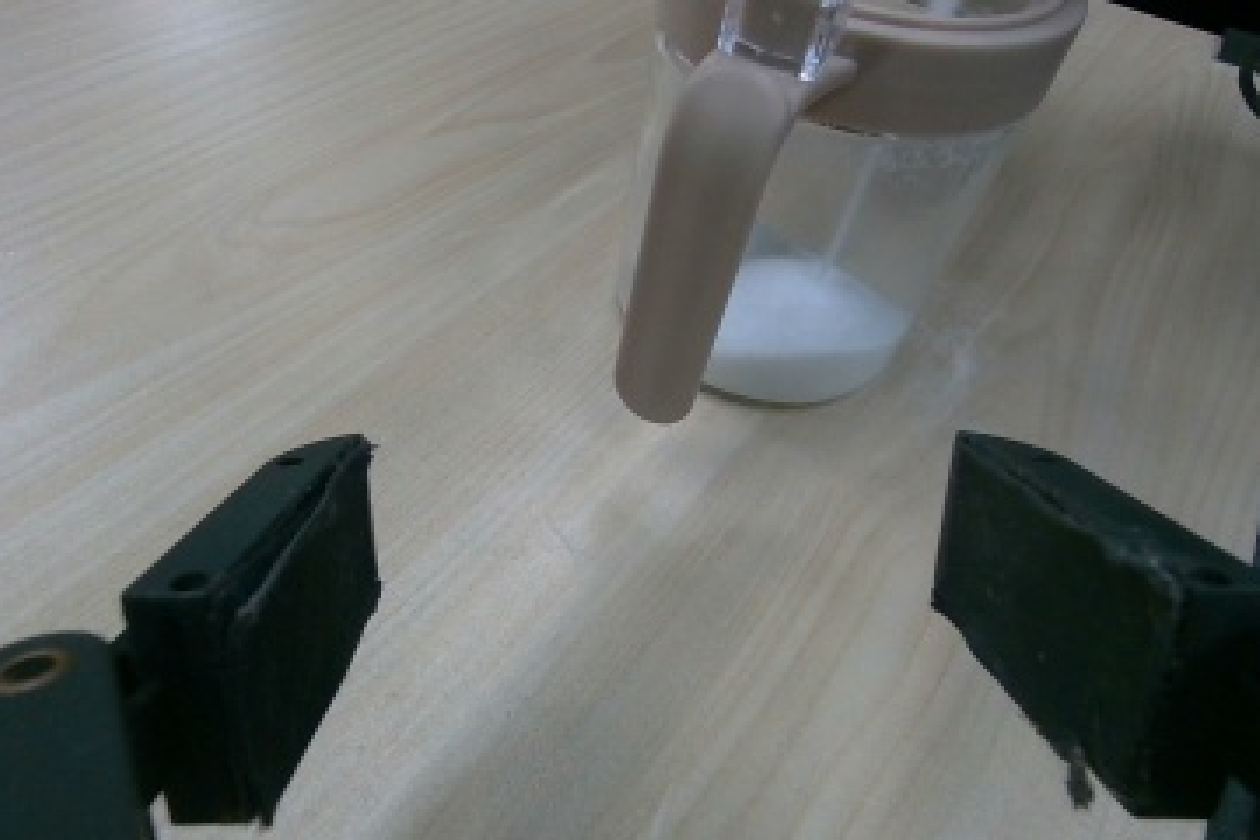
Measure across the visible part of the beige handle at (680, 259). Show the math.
Physical span ≈ 6.4 cm
Opposite edges: (619, 386), (771, 71)
Span in the image = √((771 - 619)² + (386 - 71)²) = 350 px
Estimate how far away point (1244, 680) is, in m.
0.06
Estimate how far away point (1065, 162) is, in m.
0.29
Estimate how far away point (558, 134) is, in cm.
26.8
